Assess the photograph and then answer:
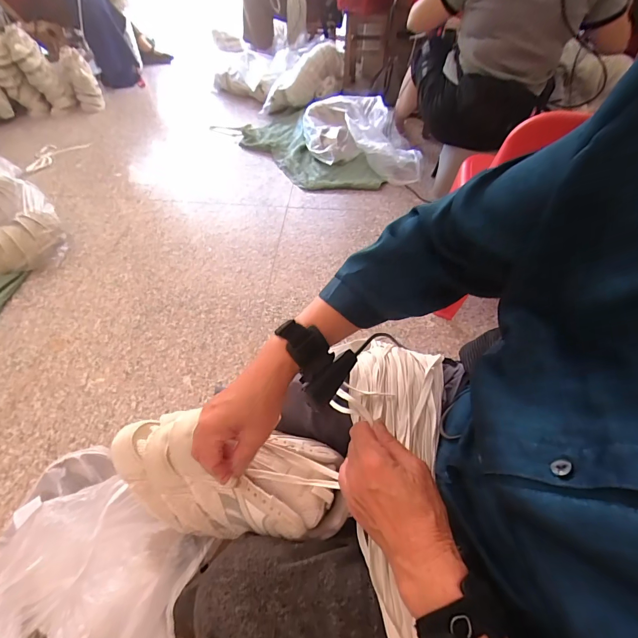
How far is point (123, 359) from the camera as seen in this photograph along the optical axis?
1.02 meters

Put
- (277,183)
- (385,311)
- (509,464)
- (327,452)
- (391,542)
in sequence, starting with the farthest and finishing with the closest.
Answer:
1. (277,183)
2. (327,452)
3. (385,311)
4. (391,542)
5. (509,464)

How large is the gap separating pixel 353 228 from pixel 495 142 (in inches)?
22.56

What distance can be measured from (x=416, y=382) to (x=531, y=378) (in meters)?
0.18

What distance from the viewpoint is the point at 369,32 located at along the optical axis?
210.1 cm

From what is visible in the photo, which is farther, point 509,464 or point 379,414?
point 379,414

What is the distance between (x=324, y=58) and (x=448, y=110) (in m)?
1.23

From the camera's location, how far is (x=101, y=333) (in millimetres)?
1080

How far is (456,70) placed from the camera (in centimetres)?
115.2

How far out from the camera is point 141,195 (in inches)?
61.27

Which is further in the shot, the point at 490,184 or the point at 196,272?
the point at 196,272

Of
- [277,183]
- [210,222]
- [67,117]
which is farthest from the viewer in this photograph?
[67,117]

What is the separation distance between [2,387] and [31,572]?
734 mm

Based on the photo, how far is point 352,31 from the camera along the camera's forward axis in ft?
7.13

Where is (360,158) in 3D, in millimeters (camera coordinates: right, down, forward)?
(191, -737, 1651)

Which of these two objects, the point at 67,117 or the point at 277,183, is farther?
the point at 67,117

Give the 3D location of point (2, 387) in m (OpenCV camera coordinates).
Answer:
(-0.851, 0.184, 0.965)

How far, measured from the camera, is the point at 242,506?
0.39 m

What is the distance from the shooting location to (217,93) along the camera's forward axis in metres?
2.40

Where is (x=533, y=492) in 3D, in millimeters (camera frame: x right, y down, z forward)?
(138, 112, 232)

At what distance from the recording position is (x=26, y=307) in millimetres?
1150

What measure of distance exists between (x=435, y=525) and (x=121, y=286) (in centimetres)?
122.7

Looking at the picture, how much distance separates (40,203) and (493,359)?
5.146ft
